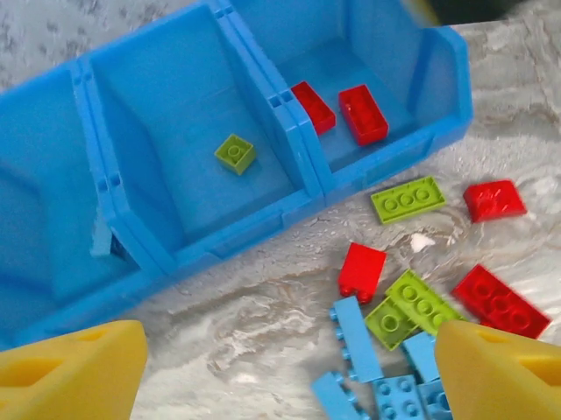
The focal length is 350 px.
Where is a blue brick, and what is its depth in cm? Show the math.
Position in the image: (398, 402)
Endpoints: (377, 404), (418, 395)
Apparent size = √((418 - 377)² + (404 - 395)²) = 42 px
Physical size ≈ 3.1 cm
Depth = focal length · physical size / apparent size = 350 · 3.1 / 42 = 25.8 cm
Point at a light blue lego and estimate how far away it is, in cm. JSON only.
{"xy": [345, 312], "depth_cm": 27.8}
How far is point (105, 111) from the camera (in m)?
0.315
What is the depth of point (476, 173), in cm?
34.3
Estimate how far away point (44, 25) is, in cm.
43.1
